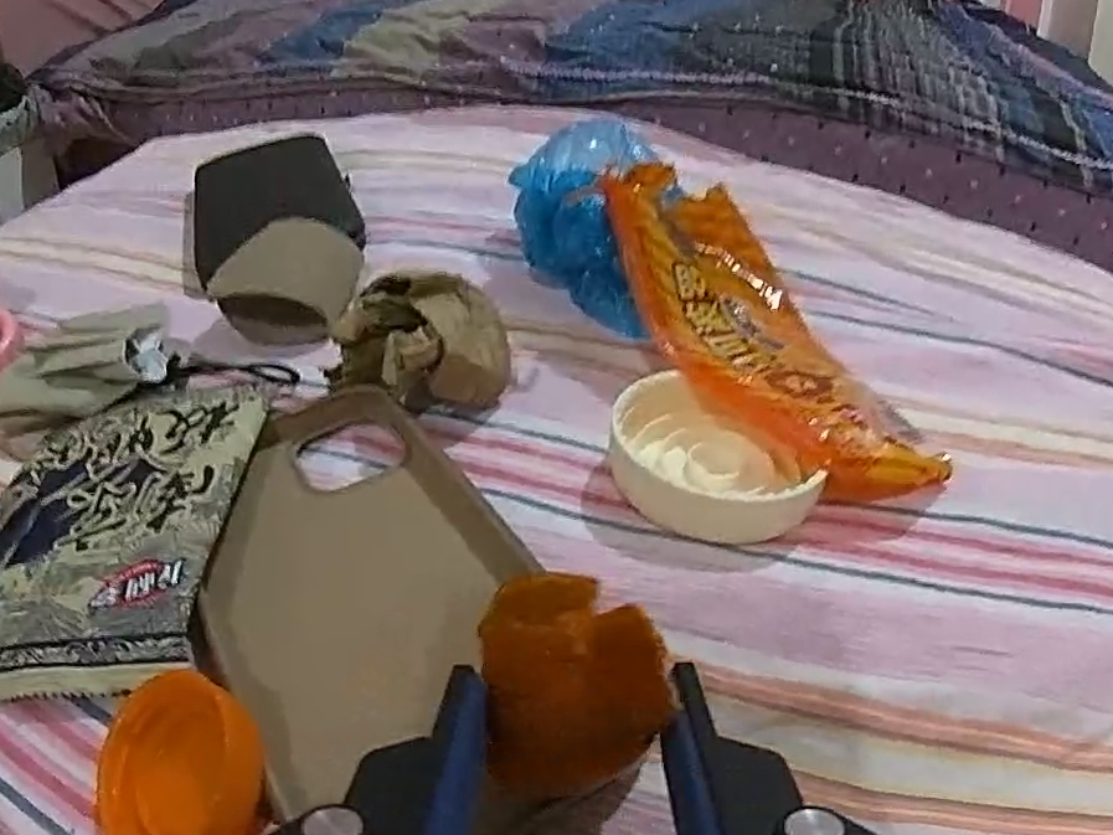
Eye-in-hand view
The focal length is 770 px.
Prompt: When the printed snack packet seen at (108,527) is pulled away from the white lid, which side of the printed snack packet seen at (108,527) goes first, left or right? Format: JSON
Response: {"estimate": "left"}

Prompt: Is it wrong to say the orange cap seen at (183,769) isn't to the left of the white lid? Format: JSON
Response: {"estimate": "yes"}

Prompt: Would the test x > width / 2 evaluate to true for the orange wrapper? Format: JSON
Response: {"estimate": "yes"}

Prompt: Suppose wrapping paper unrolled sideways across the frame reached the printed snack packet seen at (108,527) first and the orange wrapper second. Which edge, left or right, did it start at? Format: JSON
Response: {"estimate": "left"}

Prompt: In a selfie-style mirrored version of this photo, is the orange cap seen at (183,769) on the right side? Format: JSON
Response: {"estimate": "yes"}

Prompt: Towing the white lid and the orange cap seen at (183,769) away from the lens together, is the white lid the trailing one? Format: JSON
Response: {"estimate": "no"}

